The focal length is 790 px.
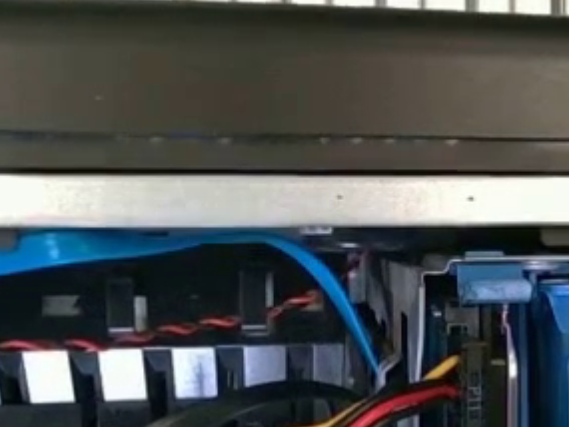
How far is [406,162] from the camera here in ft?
0.550

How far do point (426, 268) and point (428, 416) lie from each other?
0.039 meters

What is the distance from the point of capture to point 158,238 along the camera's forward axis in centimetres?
18.4

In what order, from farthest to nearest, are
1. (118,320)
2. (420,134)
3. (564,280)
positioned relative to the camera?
(118,320), (564,280), (420,134)

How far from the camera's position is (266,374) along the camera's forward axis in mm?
241

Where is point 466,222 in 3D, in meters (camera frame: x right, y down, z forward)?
(0.039, 0.002, 0.168)

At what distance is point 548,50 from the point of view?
169mm

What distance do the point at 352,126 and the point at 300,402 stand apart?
0.344 ft

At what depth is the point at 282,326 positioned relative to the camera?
0.234 meters

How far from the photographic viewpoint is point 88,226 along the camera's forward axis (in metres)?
0.168

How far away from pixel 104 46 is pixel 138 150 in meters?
0.022

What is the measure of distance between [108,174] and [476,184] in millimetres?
77

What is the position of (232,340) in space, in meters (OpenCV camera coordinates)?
(-0.015, 0.037, 0.234)

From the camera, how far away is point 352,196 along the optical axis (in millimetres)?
167

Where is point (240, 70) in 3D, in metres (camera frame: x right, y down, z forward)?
(-0.008, -0.029, 0.168)

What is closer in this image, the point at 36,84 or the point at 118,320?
the point at 36,84

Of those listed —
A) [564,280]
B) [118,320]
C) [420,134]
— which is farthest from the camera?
[118,320]

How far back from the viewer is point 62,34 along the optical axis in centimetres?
16.9

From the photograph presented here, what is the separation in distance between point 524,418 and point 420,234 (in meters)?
0.076

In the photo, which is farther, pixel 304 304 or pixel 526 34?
pixel 304 304

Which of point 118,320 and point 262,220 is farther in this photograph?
point 118,320

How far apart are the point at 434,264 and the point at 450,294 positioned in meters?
0.010

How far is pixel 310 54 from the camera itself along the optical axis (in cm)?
16.8
